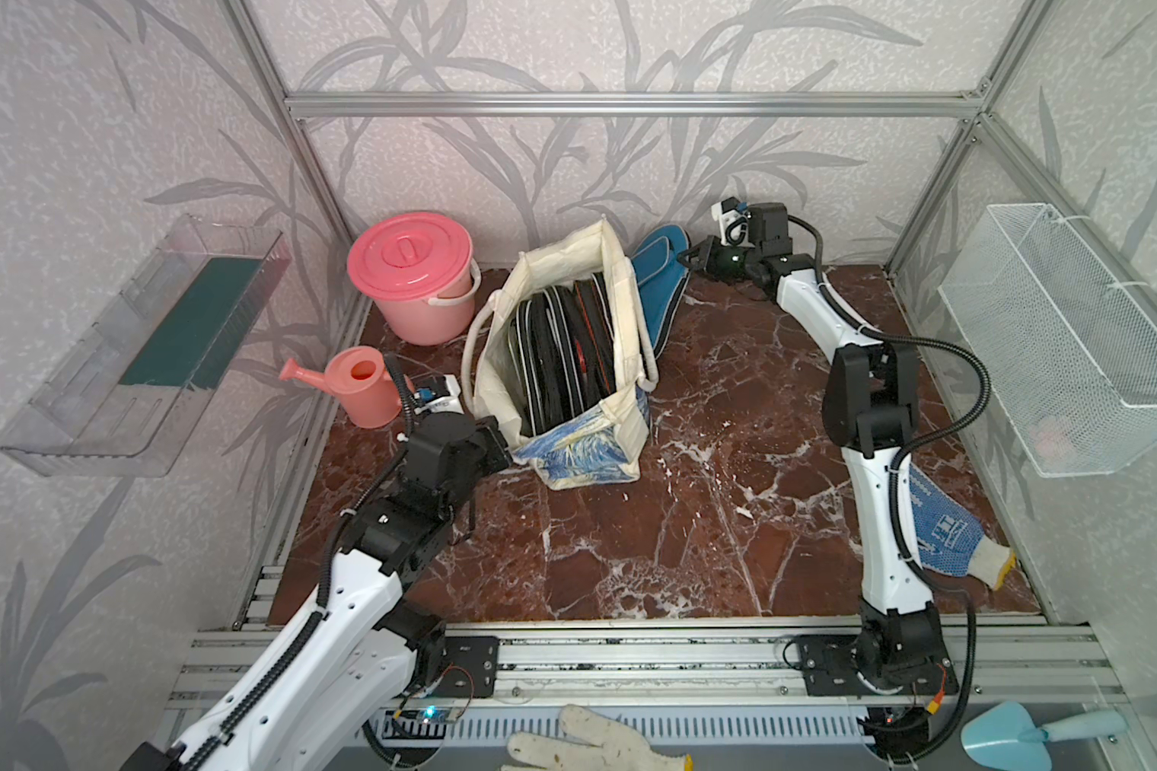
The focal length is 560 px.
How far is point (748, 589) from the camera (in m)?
0.817
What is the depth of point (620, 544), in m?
0.860
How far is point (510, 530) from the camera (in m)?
0.873
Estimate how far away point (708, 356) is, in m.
1.084
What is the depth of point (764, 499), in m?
0.904
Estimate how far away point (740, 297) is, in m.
1.184
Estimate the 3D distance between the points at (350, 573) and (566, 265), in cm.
55.5
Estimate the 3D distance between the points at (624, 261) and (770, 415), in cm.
40.0
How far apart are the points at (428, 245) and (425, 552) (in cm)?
59.2
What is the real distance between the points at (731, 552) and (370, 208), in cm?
93.9
